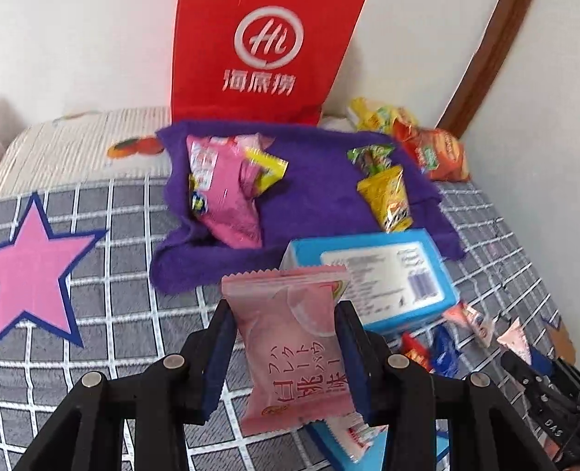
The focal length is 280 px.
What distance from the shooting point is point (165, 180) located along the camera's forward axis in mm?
302

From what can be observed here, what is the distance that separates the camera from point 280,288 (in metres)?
0.111

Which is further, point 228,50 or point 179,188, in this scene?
point 228,50

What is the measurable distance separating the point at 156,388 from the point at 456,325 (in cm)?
32.7

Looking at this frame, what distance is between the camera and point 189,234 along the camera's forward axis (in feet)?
0.704

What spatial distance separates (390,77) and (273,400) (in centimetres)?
62.5

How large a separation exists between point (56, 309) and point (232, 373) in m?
0.166

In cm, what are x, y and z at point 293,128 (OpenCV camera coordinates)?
(0.5, -15.0, 37.8)

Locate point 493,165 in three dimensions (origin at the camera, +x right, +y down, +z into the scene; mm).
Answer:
(535, -182, 586)

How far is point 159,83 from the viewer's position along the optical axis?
0.375 metres

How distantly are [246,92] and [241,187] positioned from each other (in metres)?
0.174

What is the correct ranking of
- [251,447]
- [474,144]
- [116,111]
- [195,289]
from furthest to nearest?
[474,144] > [116,111] > [195,289] > [251,447]

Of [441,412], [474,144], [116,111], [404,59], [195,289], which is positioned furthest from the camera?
[474,144]

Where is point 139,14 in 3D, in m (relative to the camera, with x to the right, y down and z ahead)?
(-0.215, -0.317, 0.270)

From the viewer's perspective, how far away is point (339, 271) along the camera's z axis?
12.0 centimetres

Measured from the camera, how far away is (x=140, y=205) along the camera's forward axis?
10.62 inches

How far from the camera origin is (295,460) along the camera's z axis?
16.5 centimetres

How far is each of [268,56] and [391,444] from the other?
1.227 feet

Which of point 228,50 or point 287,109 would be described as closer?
point 228,50

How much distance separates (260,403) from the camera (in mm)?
104

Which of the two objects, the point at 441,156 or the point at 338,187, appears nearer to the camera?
the point at 338,187

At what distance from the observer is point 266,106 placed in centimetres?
36.5

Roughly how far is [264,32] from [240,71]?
6.0 cm
